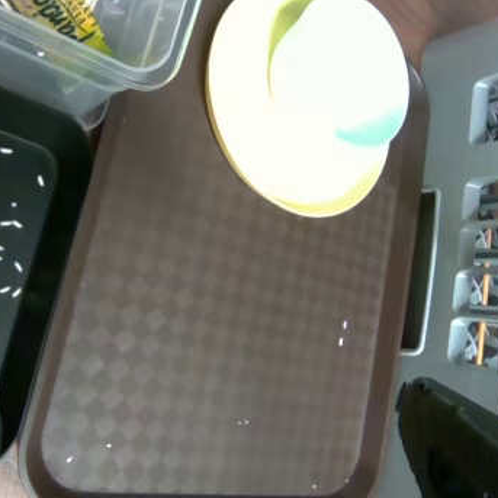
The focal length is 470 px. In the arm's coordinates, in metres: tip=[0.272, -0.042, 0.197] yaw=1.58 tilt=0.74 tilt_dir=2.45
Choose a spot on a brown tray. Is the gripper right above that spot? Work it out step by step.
Brown tray: at (211, 394)
Going straight down, the gripper lands at: (15, 322)
Error right in the picture: about 0.132 m
Error up in the picture: about -0.055 m
Picture right, in the arm's axes = (cos(yaw), sin(yaw)) = (cos(1.58), sin(1.58)) = (-0.009, 1.000)
Picture up, in the arm's axes = (-sin(yaw), cos(yaw)) = (-1.000, -0.009)
Move = error right * picture right + error up * picture up = 0.132 * (-0.009, 1.000) + (-0.055) * (-1.000, -0.009) = (0.054, 0.132) m
Target = tip + move = (0.272, -0.042) + (0.054, 0.132) = (0.326, 0.090) m
Length of the move = sqrt(0.054^2 + 0.132^2) = 0.143 m
Lined up (within 0.02 m)? 0.143 >= 0.02, so no
